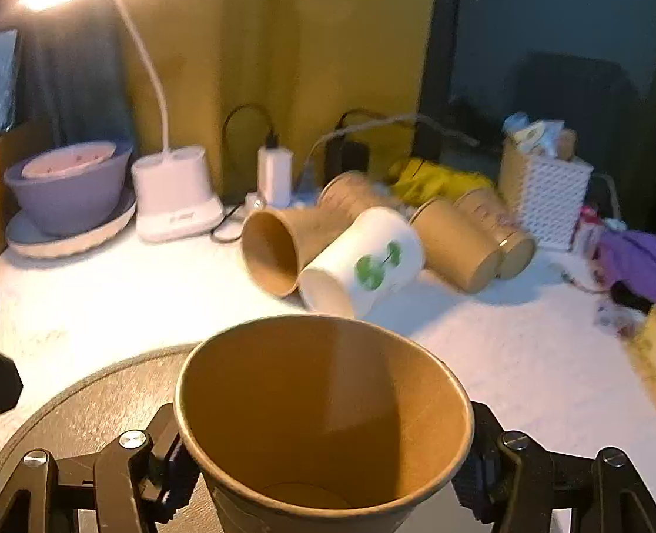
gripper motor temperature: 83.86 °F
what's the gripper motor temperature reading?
83.86 °F
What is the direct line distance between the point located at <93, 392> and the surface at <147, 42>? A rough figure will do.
35 centimeters
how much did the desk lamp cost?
i can't tell the lamp's price from a photo.
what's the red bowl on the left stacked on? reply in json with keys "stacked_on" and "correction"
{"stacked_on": "a plate", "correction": "the bowl is purple-blue, not red"}
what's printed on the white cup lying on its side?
green leaf shapes
